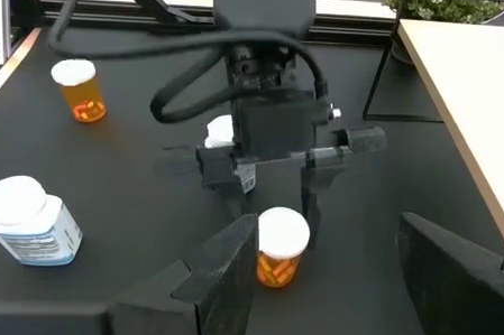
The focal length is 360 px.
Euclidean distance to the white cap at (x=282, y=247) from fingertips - 186 millimetres
